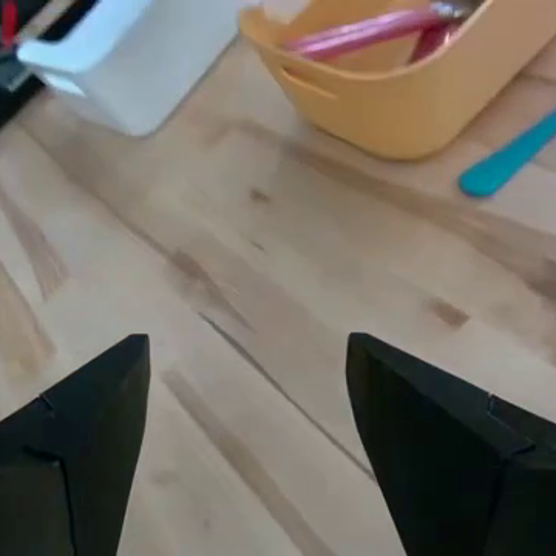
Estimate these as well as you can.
> From fingertips to the teal-handled fork at (487, 176), what's the distance?
21.5 centimetres
